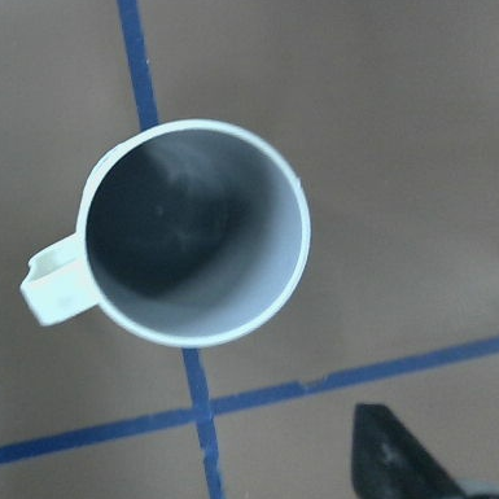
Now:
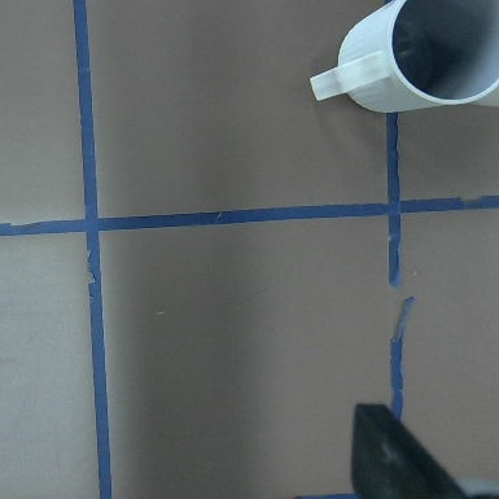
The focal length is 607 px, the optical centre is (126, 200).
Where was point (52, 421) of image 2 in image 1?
out of view
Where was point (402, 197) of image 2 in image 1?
[213, 395]
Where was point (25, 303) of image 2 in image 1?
out of view
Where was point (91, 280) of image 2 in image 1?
out of view
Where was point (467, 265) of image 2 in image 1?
[319, 470]
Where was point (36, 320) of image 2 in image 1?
out of view
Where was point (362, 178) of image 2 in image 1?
[148, 378]
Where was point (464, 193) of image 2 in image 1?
[301, 374]
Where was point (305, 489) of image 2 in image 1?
out of view
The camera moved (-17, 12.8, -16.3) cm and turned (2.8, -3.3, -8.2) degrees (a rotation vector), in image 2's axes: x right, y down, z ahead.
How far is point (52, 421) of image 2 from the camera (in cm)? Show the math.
In image 1: out of view, so can't triangulate
Depth ≈ 48.5 cm
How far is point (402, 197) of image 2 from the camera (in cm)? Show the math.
In image 1: (213, 395)
Lens distortion: small
Without the rotation = (213, 395) rotated by (-2.8, 3.3, 8.2) degrees = (219, 443)
Shift in y = 443 − 197 = 246 px
Pixels from centre = 443 − 200 = 243 px
Depth = (focal length × move down − pixels from centre × move ahead) / shift = (607 × 12.8 − 243 × (-16.3)) / 246 = (7769.6 − (-3960.9)) / 246 = 11730.5 / 246 = 47.7 cm
